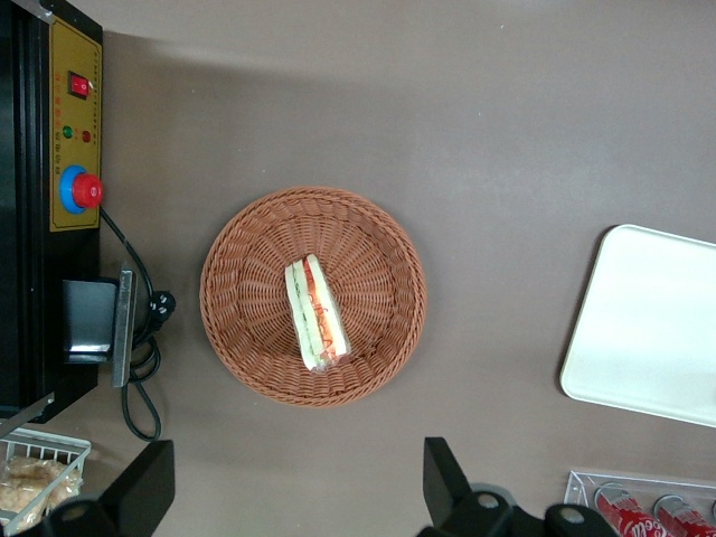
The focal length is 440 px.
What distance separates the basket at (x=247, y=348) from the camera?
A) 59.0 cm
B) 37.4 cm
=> A
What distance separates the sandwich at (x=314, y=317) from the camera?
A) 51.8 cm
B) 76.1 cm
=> A
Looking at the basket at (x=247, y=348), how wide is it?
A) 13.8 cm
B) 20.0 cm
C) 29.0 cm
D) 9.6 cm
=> C
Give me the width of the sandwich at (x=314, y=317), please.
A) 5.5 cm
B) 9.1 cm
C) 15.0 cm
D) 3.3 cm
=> A
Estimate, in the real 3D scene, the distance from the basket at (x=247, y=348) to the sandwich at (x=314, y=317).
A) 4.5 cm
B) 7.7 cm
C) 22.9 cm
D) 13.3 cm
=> D
